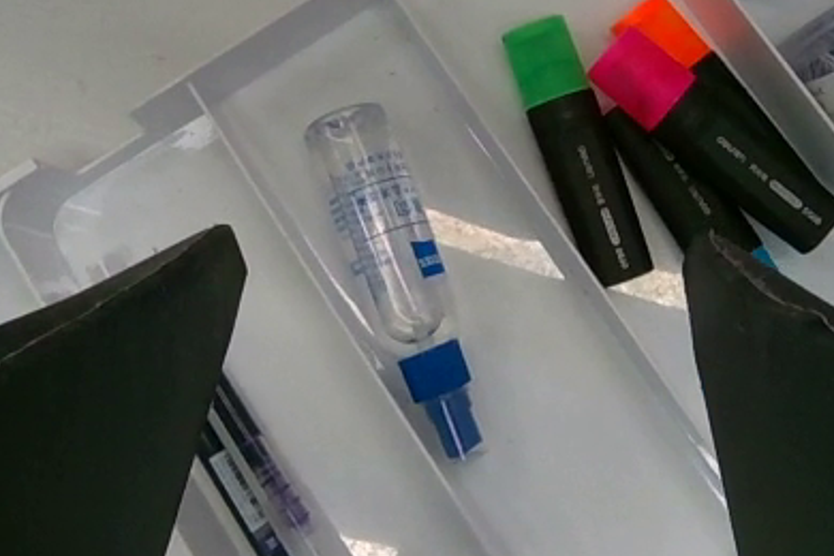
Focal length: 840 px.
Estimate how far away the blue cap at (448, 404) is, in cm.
28.8
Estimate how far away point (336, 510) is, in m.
0.302
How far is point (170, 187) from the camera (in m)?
0.325
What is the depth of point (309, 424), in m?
0.308
